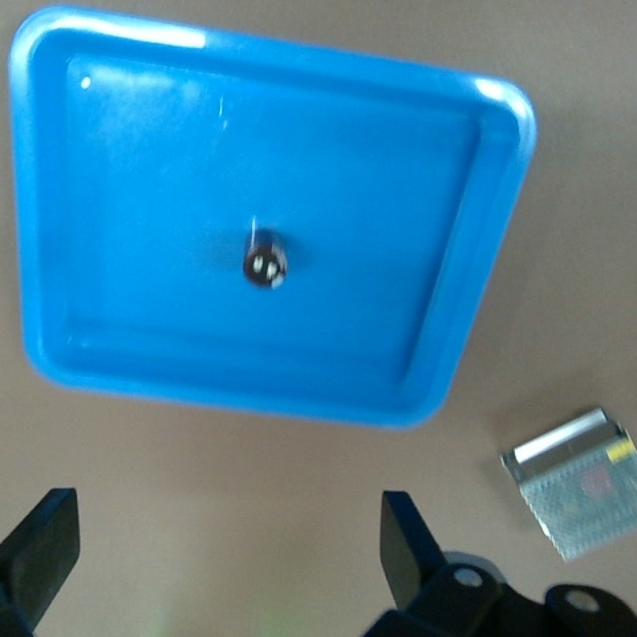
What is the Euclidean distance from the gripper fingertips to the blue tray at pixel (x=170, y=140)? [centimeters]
27.3 centimeters.
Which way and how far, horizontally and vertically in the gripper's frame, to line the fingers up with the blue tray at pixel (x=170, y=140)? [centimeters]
Left by 5.3 centimeters, up by 17.2 centimeters.
